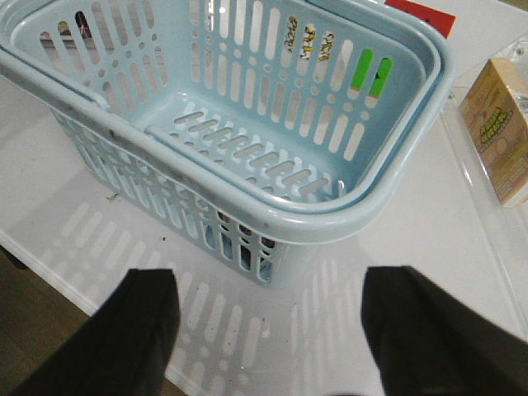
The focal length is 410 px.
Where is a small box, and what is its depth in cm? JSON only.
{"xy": [493, 109], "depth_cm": 46.7}
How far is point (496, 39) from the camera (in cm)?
64.8
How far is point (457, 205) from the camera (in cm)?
46.1
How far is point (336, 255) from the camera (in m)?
0.413
